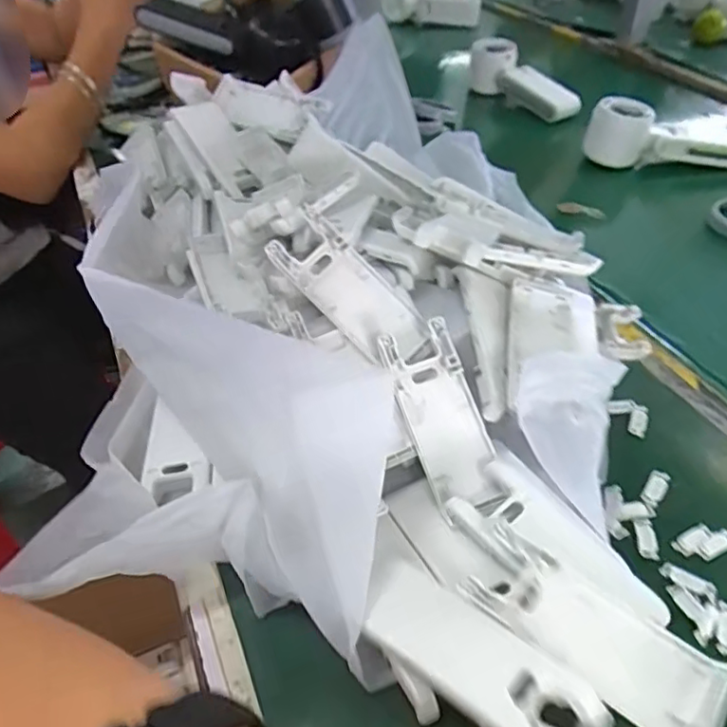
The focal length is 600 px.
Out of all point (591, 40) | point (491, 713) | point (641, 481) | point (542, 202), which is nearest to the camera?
point (491, 713)

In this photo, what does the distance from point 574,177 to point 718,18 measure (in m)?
0.391

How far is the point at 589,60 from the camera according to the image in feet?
3.038

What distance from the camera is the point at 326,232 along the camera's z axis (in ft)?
1.137

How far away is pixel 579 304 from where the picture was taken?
372 millimetres

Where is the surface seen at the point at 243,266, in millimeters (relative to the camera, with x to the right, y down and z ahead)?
(-72, -59, 360)

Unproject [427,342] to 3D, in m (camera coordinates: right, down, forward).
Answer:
(0.036, -0.012, 0.339)

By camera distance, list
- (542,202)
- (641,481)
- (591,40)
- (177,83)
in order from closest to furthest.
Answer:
(641,481) < (177,83) < (542,202) < (591,40)

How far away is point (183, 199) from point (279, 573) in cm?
36.2

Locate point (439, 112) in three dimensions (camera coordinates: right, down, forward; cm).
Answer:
(8.9, -29.4, 69.8)

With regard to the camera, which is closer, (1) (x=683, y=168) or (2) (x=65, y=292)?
(1) (x=683, y=168)

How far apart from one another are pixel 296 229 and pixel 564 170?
43.5 cm

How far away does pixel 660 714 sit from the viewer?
234 millimetres

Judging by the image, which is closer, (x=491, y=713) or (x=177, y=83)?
(x=491, y=713)

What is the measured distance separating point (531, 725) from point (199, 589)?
0.544 ft

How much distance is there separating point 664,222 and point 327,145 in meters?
0.430

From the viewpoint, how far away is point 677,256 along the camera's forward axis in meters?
0.696

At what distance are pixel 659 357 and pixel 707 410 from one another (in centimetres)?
5.0

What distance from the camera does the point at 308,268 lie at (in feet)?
1.121

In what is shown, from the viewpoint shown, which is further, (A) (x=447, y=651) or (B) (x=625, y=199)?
(B) (x=625, y=199)

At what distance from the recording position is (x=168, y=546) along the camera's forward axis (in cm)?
28.5

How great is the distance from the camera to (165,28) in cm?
63.5

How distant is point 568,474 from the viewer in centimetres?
29.5
